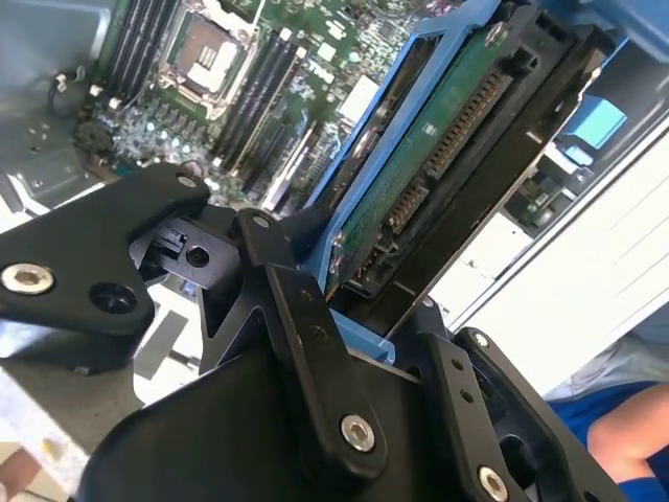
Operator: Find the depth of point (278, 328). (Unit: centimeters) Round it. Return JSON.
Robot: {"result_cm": 8}
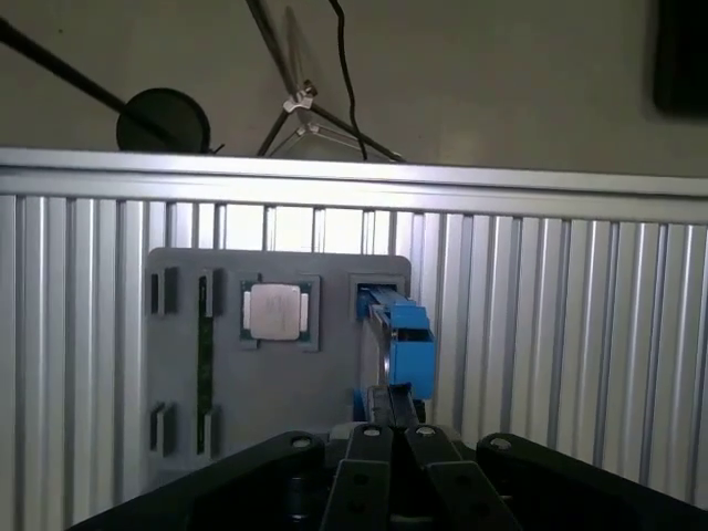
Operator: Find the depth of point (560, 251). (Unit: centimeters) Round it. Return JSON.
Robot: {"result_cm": 36}
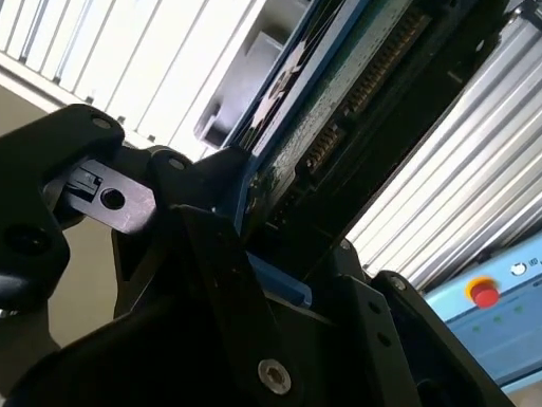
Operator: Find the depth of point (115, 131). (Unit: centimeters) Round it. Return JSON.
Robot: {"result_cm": 11}
